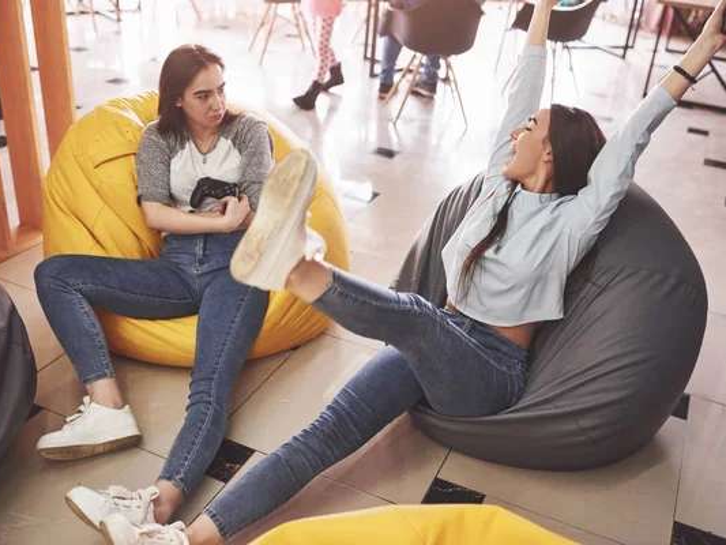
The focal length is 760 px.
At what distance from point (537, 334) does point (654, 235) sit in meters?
0.41

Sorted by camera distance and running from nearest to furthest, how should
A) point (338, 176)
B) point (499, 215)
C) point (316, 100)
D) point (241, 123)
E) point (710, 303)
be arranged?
1. point (499, 215)
2. point (241, 123)
3. point (710, 303)
4. point (338, 176)
5. point (316, 100)

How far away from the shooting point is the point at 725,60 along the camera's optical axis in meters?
7.11

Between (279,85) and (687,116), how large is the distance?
2.94m

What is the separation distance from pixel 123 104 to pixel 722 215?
2926 mm

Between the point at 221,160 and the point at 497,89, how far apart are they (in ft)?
13.1

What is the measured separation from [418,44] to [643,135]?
305cm

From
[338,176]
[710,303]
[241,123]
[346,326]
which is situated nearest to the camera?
[346,326]

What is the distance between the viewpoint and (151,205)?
88.8 inches

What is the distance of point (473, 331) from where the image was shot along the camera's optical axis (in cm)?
196

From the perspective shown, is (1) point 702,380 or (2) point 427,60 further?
(2) point 427,60

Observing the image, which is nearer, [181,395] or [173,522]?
[173,522]

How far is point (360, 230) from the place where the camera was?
3.42m

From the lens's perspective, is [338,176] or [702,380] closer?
[702,380]

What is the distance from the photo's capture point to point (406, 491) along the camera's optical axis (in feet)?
6.48

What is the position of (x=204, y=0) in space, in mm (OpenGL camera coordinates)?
(-1659, 2853, -8051)

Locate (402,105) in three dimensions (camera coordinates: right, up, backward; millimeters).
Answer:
(258, 1091, -5001)

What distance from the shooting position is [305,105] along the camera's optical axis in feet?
16.5

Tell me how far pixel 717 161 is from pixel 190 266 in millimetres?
3619

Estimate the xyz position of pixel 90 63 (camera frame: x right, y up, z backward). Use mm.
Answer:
(-2000, 1535, -5641)

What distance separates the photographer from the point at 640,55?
24.0 feet

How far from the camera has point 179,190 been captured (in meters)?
2.31

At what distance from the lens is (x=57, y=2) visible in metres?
2.89
